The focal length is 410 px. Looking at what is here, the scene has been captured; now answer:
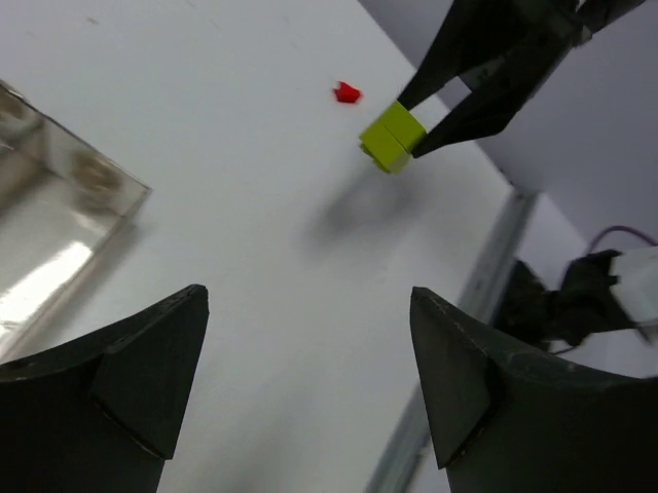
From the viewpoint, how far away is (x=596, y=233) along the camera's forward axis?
2.323 feet

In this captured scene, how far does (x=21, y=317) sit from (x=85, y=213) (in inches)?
3.48

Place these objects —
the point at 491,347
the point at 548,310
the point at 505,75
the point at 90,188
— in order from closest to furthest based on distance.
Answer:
1. the point at 491,347
2. the point at 505,75
3. the point at 90,188
4. the point at 548,310

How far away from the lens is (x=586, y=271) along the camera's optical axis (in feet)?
1.490

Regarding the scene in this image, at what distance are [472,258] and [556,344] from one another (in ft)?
0.499

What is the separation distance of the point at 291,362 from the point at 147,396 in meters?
0.272

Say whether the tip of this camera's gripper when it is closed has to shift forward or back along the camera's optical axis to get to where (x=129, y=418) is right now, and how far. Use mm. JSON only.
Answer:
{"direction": "back", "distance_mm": 58}

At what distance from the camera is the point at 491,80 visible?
266 millimetres

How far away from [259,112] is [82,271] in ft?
0.804

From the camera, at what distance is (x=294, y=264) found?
0.400m

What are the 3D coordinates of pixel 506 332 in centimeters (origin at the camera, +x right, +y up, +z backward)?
(24.0, -10.6, -52.1)

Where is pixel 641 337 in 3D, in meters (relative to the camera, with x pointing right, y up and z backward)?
(0.580, -0.158, -0.724)

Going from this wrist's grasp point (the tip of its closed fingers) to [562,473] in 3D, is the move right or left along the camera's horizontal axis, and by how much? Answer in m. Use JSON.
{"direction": "right", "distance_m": 0.041}

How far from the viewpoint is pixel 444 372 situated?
0.106 metres

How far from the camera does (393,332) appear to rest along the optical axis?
0.438m

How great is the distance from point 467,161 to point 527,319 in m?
0.259

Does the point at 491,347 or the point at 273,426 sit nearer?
the point at 491,347

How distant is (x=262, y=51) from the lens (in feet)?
1.552

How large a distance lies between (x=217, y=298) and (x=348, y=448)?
0.181 meters

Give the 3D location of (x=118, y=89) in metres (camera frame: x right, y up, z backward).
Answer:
(-0.183, 0.145, -0.362)

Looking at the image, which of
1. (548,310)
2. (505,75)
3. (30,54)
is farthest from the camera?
(548,310)

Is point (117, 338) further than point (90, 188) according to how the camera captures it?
No

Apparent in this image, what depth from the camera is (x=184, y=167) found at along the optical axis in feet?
1.220

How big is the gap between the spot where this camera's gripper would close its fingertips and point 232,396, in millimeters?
216

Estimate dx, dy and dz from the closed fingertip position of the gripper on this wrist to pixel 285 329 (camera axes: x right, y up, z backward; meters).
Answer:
(-0.028, -0.056, -0.223)

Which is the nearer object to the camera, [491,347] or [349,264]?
[491,347]

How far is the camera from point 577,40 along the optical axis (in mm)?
244
